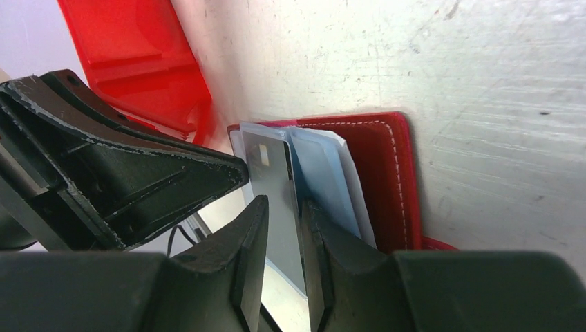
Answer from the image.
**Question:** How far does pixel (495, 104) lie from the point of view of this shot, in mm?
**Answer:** About 66 mm from the camera.

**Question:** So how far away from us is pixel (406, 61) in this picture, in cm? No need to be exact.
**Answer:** Around 8 cm.

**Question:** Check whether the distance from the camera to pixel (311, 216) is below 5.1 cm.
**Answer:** no

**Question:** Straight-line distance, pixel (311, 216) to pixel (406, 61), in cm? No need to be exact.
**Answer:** Roughly 6 cm in a straight line.

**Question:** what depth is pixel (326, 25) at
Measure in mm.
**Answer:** It's about 103 mm away.

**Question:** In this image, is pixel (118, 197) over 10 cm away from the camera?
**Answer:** yes

